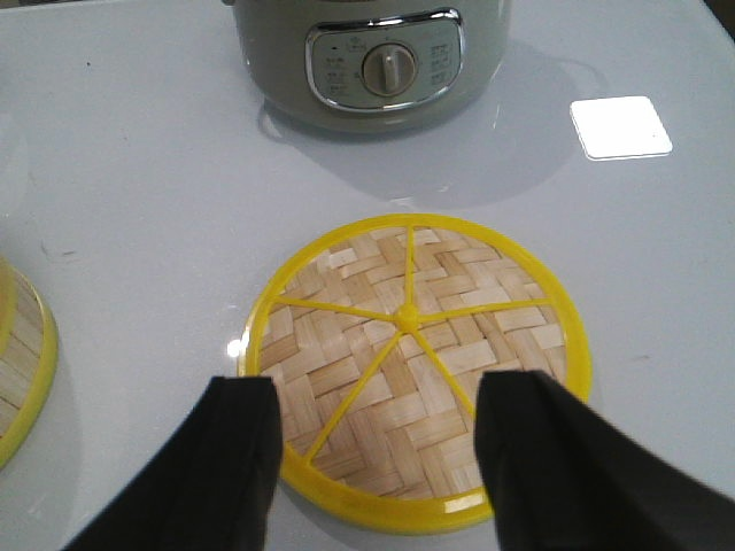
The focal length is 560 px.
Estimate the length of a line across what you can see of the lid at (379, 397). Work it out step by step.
Real span ≈ 22.1 cm
Opposite edges: (299, 493), (511, 241)
Span in pixels = √((511 − 299)² + (493 − 241)²) = 329 px
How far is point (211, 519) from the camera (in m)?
0.071
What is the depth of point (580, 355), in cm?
35.1
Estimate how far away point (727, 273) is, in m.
0.403
